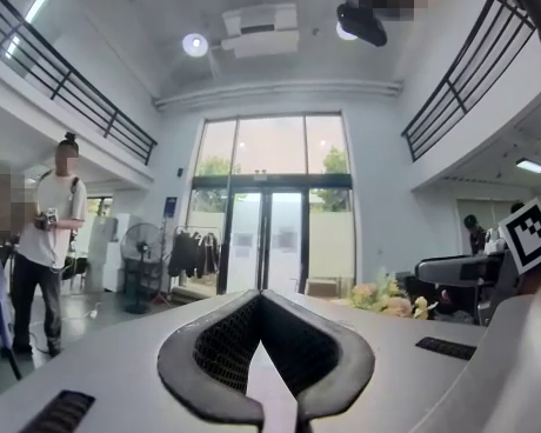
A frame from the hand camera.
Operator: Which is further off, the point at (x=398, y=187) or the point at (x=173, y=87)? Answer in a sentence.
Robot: That's the point at (x=173, y=87).
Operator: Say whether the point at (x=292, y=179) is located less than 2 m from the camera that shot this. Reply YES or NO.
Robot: NO
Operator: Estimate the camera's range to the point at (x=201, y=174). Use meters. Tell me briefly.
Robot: 3.81 m.
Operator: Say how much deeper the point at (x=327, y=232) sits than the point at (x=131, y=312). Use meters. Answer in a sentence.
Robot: It's 1.23 m deeper.
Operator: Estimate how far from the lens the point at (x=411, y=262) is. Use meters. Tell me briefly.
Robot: 2.81 m.
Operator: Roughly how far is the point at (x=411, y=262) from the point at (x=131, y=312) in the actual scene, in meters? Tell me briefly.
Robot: 4.73 m or so.
